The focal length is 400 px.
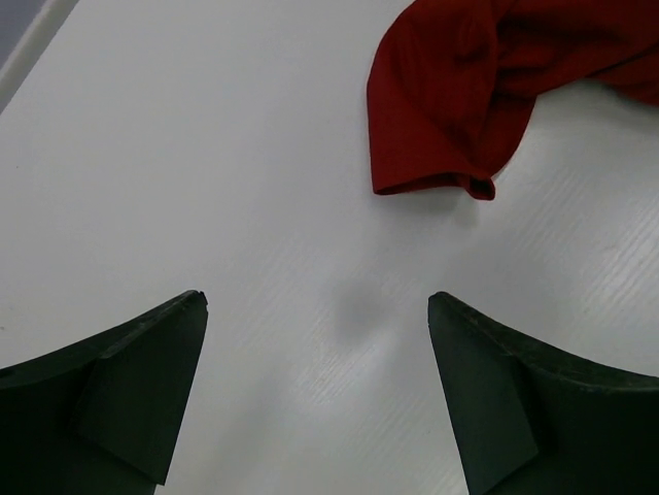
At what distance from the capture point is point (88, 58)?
35.2 centimetres

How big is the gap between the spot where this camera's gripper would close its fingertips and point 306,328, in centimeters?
14.5

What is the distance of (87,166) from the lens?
34.3cm

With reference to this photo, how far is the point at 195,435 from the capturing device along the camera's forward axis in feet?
0.987

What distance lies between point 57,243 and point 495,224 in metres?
0.353

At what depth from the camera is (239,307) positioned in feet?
0.988

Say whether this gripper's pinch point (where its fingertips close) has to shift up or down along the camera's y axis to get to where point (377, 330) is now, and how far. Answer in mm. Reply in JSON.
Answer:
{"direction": "down", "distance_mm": 37}

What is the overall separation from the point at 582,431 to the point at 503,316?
215 mm

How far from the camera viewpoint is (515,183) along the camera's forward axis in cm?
26.5

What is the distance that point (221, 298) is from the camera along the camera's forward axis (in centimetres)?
30.5

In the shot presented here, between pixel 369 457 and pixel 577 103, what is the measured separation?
27.2 cm

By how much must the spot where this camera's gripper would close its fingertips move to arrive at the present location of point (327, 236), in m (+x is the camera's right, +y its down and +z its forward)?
(0.003, -0.028, 0.141)

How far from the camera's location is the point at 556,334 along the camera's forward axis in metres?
0.252

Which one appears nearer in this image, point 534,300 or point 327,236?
point 534,300

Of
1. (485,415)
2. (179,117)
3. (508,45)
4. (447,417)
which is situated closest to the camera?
(485,415)

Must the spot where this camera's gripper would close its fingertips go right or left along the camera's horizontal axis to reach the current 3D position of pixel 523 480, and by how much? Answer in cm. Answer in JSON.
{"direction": "right", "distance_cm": 4.4}

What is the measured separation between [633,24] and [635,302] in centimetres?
15.6

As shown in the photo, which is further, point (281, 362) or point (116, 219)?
point (116, 219)

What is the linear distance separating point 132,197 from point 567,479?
343 millimetres

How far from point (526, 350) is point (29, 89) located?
45.5 cm

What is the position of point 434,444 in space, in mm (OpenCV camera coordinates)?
(67, 126, 263)

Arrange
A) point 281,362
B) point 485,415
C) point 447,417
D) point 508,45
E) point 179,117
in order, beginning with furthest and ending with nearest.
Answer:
point 179,117
point 281,362
point 447,417
point 508,45
point 485,415

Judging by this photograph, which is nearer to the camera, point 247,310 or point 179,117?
point 247,310

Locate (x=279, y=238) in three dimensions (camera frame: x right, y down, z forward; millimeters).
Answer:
(-39, -11, 299)

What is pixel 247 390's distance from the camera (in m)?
0.295

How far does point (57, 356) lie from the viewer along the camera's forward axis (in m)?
0.088

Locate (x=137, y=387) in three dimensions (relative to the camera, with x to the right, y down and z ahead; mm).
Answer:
(-48, 33, 98)
